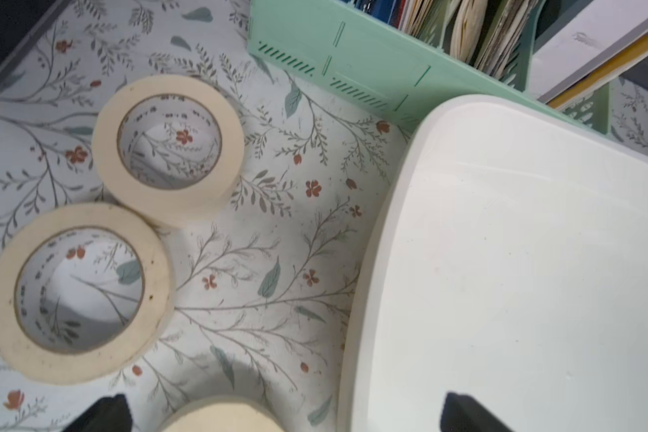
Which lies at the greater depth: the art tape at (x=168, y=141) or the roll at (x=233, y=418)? the art tape
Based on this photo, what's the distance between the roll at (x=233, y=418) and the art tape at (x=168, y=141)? 22.0 cm
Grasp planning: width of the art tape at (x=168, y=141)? 11.5 cm
